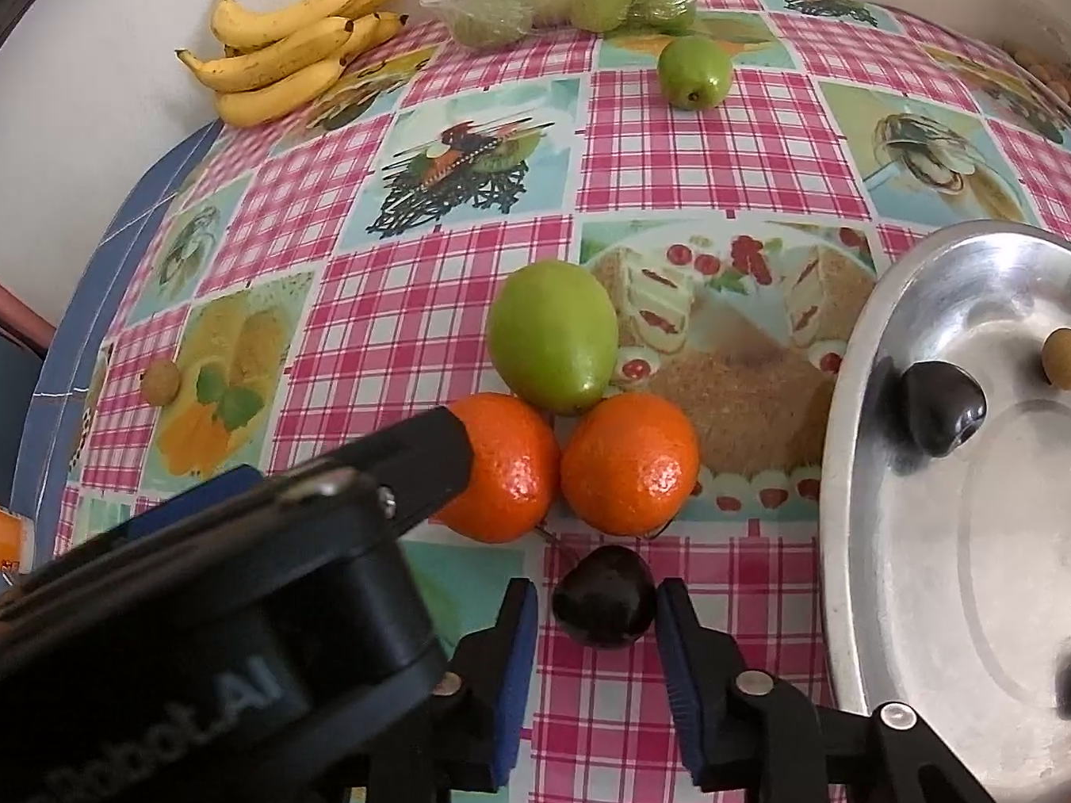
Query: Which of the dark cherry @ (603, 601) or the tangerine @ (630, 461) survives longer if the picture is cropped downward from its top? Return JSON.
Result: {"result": "the dark cherry"}
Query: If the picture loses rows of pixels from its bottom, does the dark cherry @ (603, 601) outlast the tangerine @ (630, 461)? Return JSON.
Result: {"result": "no"}
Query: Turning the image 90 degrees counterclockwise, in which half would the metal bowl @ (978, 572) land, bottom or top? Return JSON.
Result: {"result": "top"}
